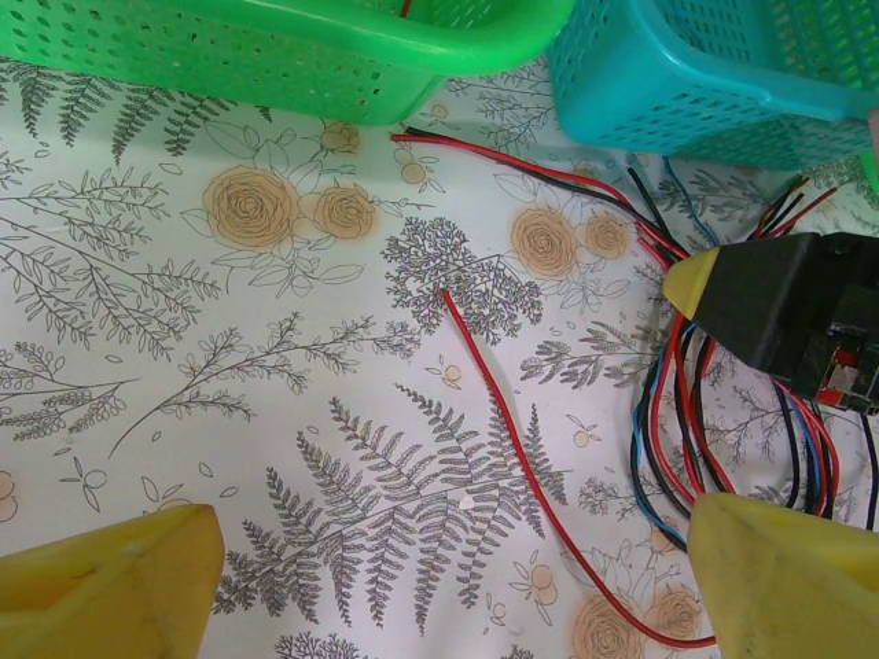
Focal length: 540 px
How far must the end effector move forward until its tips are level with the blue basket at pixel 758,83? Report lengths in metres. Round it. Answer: approximately 0.16m
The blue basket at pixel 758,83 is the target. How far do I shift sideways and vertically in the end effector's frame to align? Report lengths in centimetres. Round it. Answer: right by 12cm, up by 7cm
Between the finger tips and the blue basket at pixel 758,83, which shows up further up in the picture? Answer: the blue basket at pixel 758,83
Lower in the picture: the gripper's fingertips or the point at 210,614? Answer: the point at 210,614
